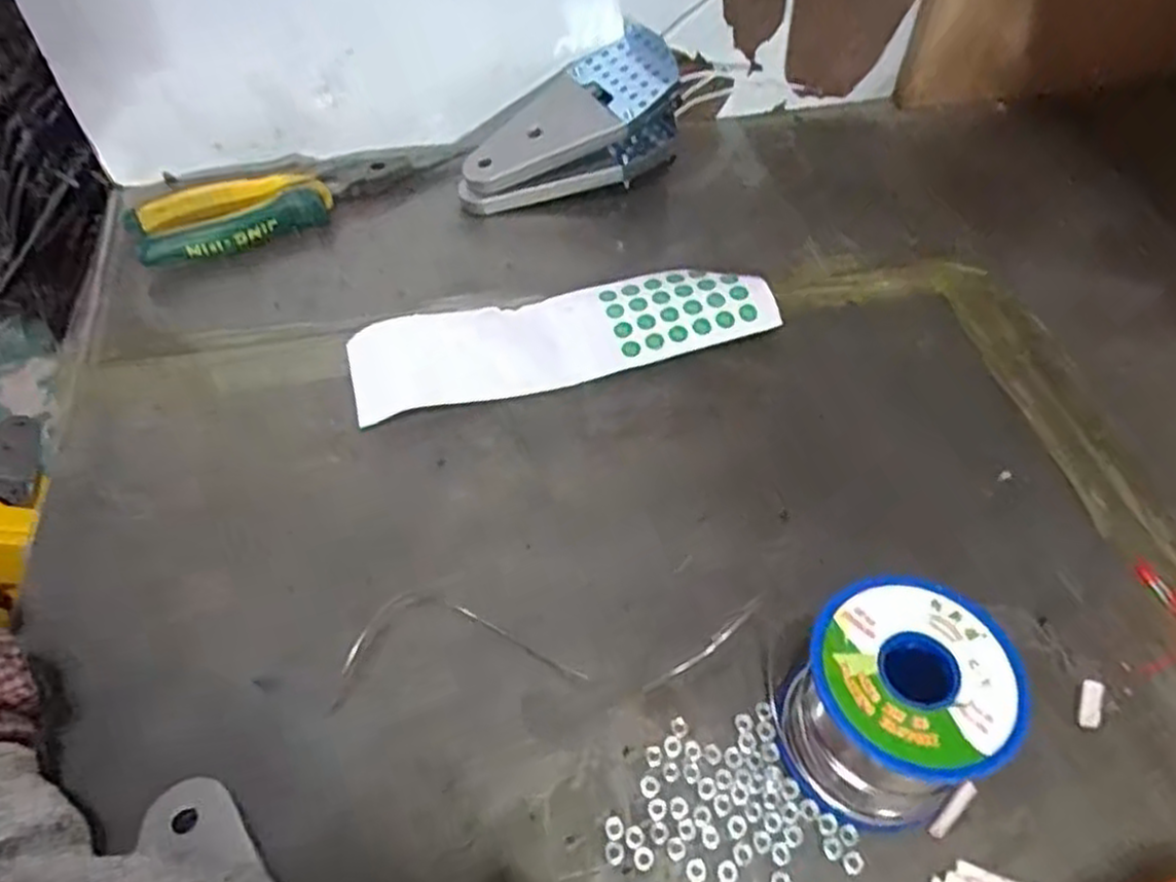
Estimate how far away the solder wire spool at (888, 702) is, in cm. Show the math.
Endpoints: (774, 703), (1031, 703)
Physical size ≈ 8.8 cm
Apparent size = 1031 - 774 = 257 px
Focal length ≈ 800 px
Distance from the camera = focal length × physical size / apparent size = 800 × 8.8 / 257 = 27.4 cm
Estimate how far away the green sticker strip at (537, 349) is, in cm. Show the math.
Endpoints: (352, 379), (774, 295)
Physical size ≈ 22.6 cm
Apparent size = √((774 - 352)² + (379 - 295)²) = 430 px
Distance from the camera = focal length × physical size / apparent size = 800 × 22.6 / 430 = 42.0 cm
